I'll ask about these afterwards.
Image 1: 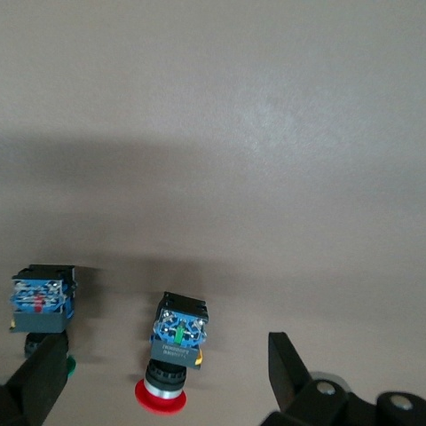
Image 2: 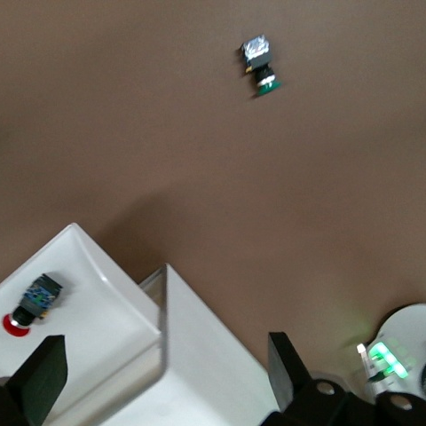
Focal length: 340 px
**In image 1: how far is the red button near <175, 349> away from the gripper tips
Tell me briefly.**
roughly 7.8 centimetres

